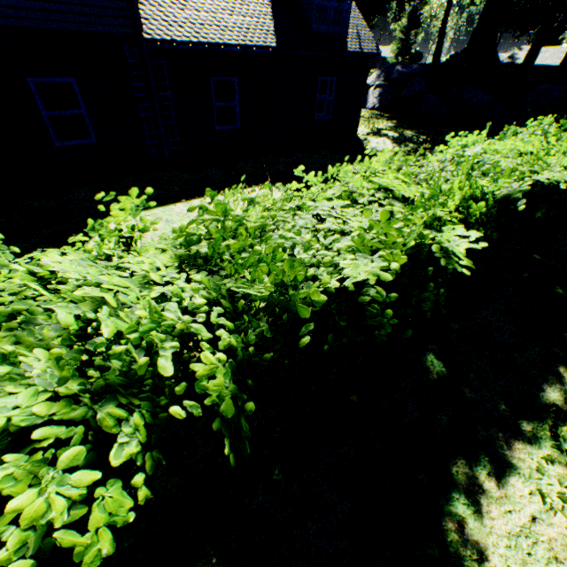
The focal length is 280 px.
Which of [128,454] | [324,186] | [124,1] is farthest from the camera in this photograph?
[124,1]

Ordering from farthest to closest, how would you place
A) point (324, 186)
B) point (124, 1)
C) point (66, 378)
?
1. point (124, 1)
2. point (324, 186)
3. point (66, 378)

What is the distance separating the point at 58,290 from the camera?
6.72 feet

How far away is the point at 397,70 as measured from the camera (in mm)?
23562

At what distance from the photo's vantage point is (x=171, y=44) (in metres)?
8.14

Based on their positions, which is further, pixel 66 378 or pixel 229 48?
pixel 229 48

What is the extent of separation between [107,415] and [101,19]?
10.4 metres

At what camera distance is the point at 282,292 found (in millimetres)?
1796

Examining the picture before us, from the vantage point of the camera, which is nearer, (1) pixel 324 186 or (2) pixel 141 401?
(2) pixel 141 401

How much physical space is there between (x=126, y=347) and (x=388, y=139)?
1562 cm

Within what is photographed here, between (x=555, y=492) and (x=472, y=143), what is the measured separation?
570cm

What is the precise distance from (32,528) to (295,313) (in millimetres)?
1463

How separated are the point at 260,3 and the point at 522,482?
48.6 ft

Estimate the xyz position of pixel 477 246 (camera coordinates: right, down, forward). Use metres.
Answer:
(1.82, -0.35, 2.67)

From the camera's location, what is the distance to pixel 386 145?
13398mm

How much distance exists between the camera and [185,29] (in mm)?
8562

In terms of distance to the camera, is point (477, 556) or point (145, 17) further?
point (145, 17)

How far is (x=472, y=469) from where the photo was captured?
3.05 m

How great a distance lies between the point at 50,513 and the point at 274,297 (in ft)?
4.42

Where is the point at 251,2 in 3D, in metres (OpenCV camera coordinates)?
(-1.16, -10.11, 10.19)

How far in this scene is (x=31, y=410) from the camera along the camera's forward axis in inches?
48.8

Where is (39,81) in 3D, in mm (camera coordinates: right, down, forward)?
(-6249, -5183, 7258)

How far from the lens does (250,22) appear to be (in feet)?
32.4
